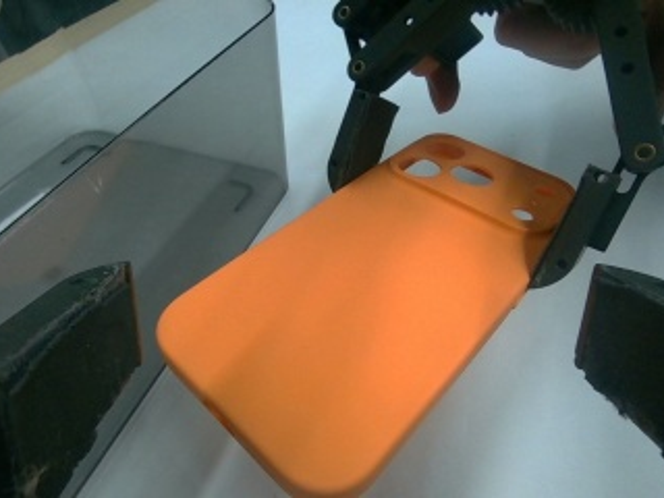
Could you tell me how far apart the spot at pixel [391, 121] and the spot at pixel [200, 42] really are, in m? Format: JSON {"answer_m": 0.122}
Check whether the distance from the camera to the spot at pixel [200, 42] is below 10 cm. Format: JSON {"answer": false}
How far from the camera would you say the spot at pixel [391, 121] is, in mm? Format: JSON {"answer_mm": 180}
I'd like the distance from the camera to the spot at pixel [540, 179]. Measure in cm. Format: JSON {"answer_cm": 17.5}
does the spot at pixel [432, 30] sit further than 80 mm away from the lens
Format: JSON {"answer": true}
